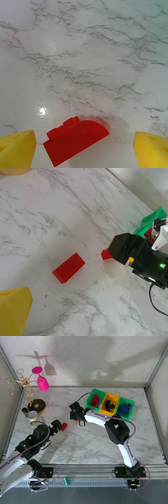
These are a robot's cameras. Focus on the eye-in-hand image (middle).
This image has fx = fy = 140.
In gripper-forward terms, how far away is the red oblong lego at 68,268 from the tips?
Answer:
Still 15.2 centimeters.
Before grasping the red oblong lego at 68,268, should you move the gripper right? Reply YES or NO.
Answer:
NO.
